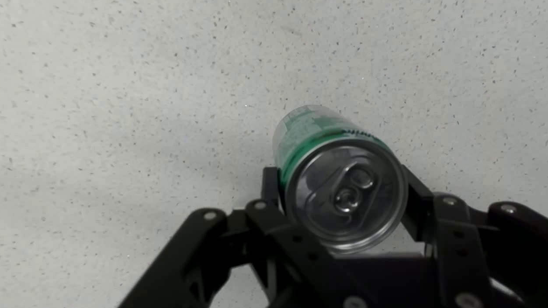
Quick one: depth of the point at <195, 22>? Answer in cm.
It's 25.2cm away.
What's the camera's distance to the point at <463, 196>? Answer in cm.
Close to 32.9cm.
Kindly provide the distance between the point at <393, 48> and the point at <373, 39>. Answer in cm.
2.0cm or so.
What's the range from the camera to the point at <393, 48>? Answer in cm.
27.0cm or so.
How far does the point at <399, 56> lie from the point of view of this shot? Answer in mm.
I'd say 273mm.
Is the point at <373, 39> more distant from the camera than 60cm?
No
